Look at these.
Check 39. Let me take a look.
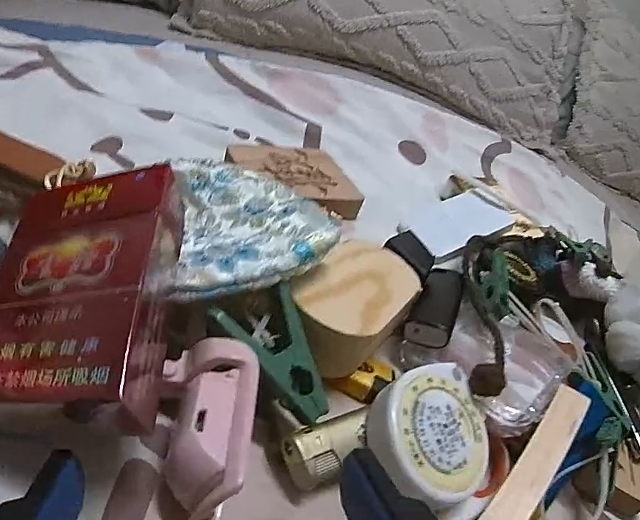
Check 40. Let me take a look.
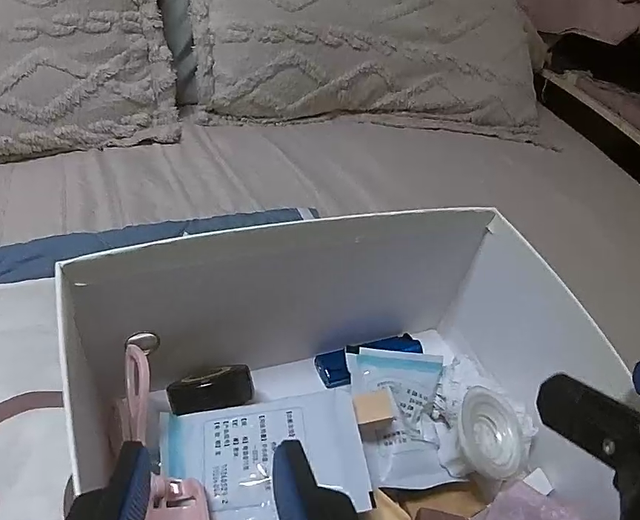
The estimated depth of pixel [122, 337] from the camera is 22.1 centimetres.
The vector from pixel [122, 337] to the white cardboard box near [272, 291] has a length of 8.5 centimetres.
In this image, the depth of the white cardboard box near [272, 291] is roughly 24.8 centimetres.
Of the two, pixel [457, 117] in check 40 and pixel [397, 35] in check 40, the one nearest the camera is pixel [397, 35] in check 40.
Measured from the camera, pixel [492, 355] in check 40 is 29.9 centimetres away.
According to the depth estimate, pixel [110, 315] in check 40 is 20.9 centimetres from the camera.
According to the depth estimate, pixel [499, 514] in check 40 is 20.7 centimetres from the camera.
